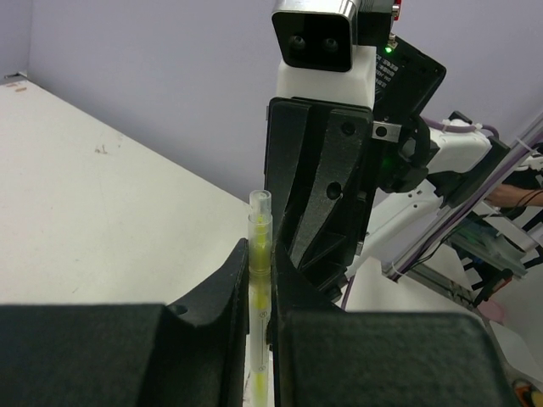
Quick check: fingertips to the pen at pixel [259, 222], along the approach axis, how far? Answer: Moving straight along its axis, the tool tip reaches the level of the pen at pixel [259, 222] after 0.9 centimeters.
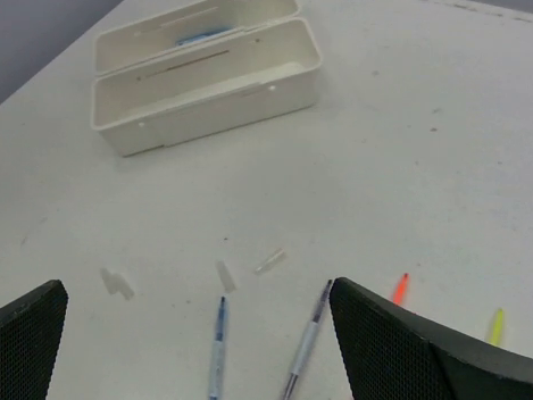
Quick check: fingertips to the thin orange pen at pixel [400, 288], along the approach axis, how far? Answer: Moving straight along its axis, the tool tip reaches the level of the thin orange pen at pixel [400, 288] after 12.5 centimeters.
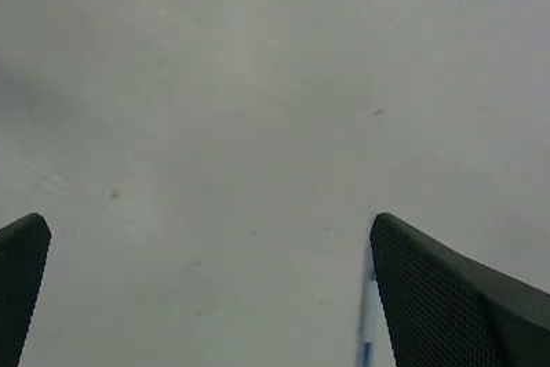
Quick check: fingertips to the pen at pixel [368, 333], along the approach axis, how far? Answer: Moving straight along its axis, the tool tip reaches the level of the pen at pixel [368, 333] after 8.5 centimeters.
